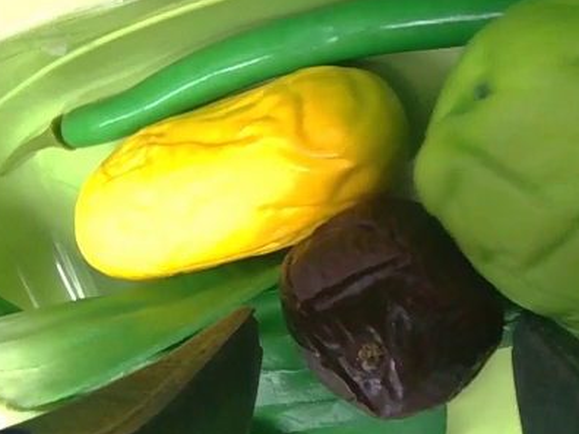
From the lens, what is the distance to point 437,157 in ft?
0.395

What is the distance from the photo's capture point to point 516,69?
0.107 m

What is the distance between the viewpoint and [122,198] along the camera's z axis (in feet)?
0.604

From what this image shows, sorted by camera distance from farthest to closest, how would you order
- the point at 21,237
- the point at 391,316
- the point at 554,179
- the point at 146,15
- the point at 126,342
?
the point at 21,237 → the point at 126,342 → the point at 146,15 → the point at 391,316 → the point at 554,179

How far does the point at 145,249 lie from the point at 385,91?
8.0 centimetres

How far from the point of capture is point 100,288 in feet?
0.889

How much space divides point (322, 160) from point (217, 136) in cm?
3.1

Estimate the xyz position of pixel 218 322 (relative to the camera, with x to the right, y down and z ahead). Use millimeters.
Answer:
(-14, 22, 134)

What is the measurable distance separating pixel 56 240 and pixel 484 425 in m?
0.183

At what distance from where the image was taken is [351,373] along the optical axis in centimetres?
14.1

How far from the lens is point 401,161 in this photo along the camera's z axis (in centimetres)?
16.3

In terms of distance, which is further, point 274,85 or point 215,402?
point 274,85

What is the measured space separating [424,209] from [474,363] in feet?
0.119

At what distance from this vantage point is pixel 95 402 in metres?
0.094

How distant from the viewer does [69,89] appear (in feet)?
0.721

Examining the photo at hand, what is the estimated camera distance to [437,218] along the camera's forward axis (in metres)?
0.136

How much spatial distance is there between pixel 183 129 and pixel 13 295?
0.135 metres

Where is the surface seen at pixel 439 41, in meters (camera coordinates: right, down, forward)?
(0.037, -0.044, 0.154)

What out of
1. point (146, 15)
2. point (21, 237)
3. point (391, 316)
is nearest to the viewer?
point (391, 316)

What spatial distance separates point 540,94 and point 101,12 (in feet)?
0.254

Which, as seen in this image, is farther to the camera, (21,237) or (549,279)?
(21,237)

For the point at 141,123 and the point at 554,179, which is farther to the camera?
the point at 141,123

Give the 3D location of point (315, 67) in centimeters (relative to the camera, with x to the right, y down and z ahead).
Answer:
(0.7, -3.9, 16.8)
